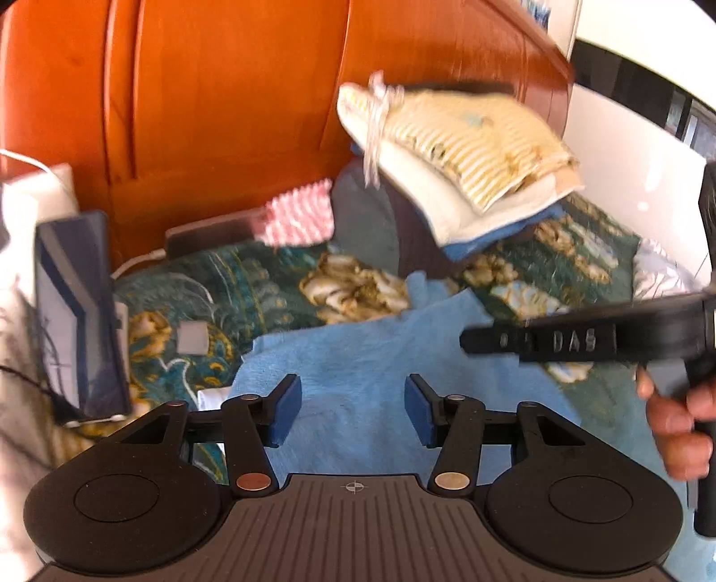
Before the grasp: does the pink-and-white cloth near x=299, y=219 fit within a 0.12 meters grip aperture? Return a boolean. True
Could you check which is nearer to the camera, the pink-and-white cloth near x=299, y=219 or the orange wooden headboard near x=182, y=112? orange wooden headboard
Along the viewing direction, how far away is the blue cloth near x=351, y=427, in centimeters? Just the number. 17.1
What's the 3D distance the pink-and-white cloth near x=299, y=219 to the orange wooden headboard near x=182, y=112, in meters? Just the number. 0.230
